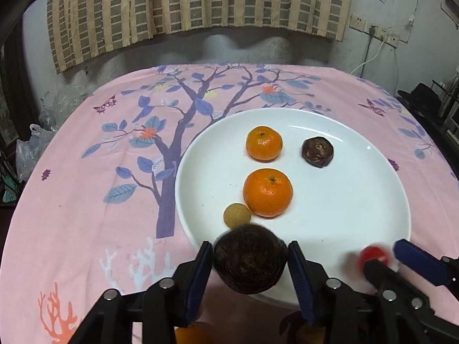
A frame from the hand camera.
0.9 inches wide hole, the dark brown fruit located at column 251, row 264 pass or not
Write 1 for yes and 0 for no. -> 0
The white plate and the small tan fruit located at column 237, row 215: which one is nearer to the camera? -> small tan fruit
